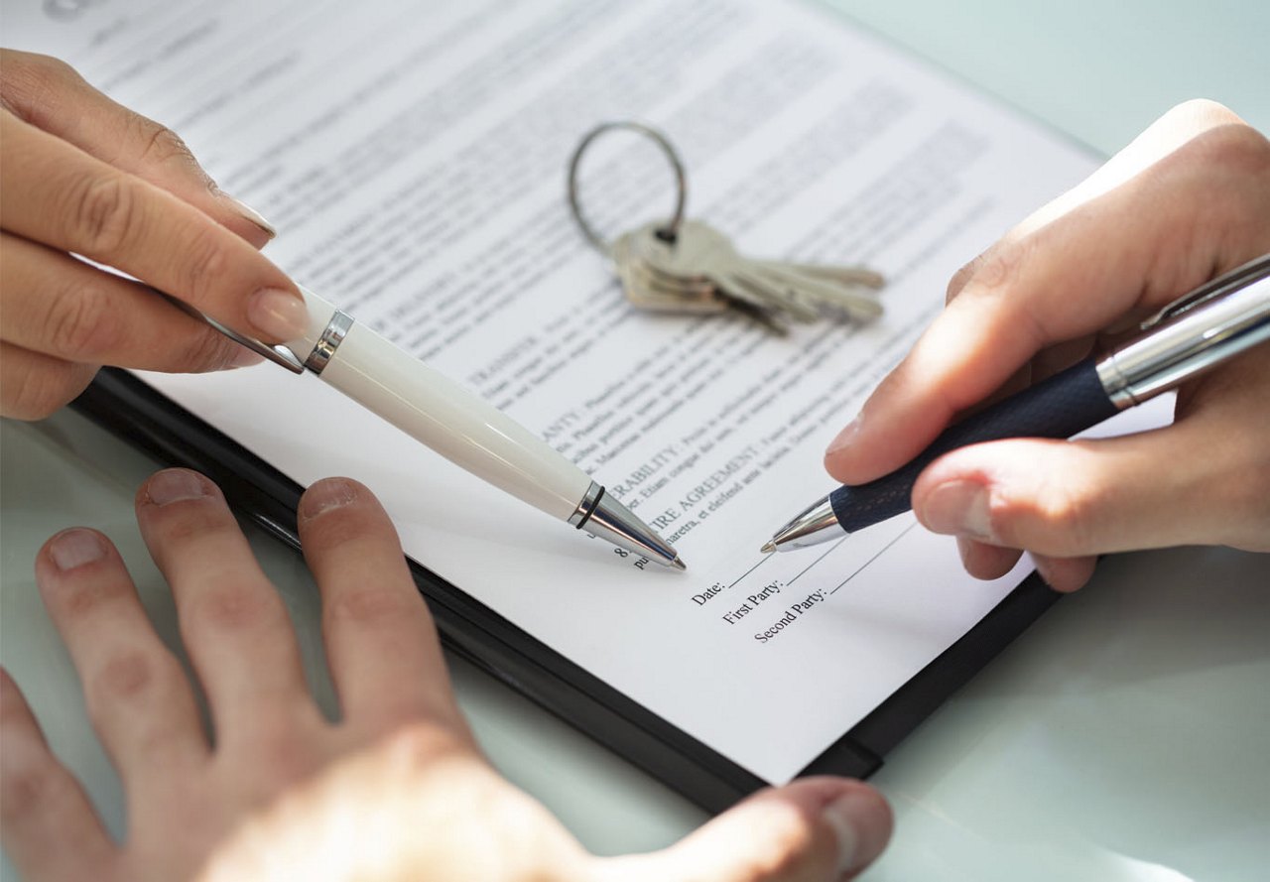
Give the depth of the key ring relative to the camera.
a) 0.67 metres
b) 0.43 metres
b
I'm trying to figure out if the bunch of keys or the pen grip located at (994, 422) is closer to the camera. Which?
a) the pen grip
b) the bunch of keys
a
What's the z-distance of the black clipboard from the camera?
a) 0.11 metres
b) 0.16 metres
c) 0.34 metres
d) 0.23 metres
c
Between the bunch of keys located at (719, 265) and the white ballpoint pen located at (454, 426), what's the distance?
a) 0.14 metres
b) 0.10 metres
b
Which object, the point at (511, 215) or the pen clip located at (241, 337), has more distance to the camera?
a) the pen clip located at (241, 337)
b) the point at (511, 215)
b
